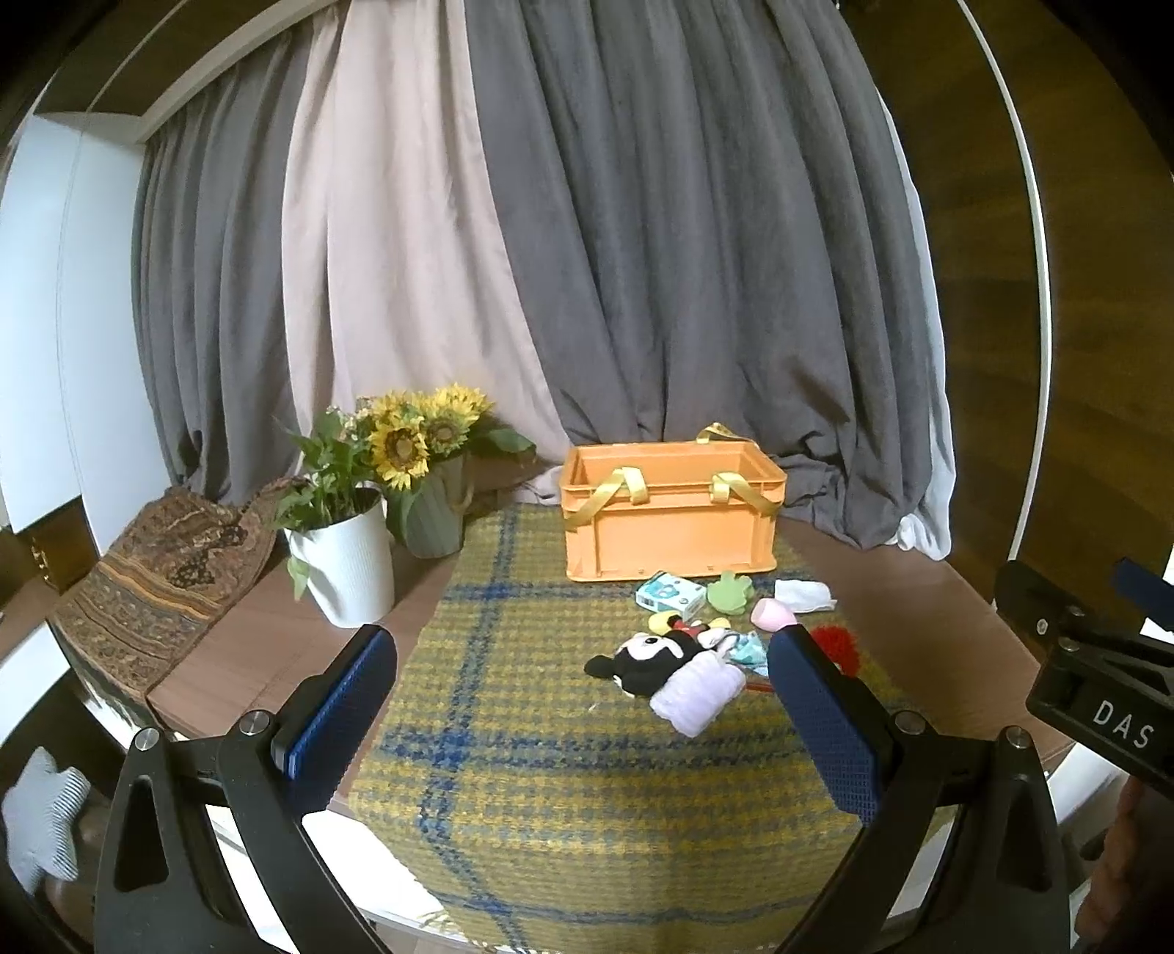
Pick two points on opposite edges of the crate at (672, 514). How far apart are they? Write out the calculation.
True span ≈ 28.9 cm
Edges: (560, 509), (785, 494)
Apparent span = √((785 − 560)² + (509 − 494)²) = 225 px
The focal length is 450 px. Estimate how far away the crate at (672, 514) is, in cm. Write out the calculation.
Distance from the camera = focal length × true span / apparent span = 450 × 28.9 / 225 = 57.8 cm
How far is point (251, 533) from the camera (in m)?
0.72
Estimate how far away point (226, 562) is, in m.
0.65
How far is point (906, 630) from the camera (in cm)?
43.0
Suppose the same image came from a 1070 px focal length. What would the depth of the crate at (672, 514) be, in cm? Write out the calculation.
Distance from the camera = focal length × true span / apparent span = 1070 × 28.9 / 225 = 137.4 cm
